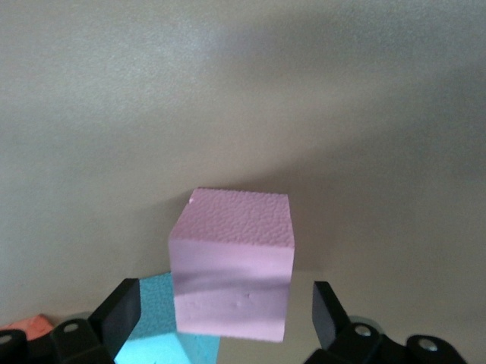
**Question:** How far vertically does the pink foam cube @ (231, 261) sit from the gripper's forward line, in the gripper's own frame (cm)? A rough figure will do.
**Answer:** up: 3 centimetres

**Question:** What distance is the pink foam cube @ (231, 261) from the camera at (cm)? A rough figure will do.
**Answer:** ~14 centimetres

